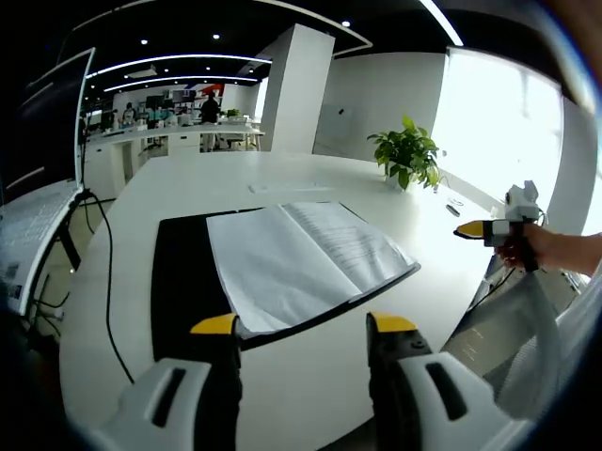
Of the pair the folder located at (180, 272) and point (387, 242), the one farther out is point (387, 242).
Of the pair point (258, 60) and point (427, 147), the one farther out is point (258, 60).
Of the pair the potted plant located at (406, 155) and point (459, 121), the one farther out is point (459, 121).
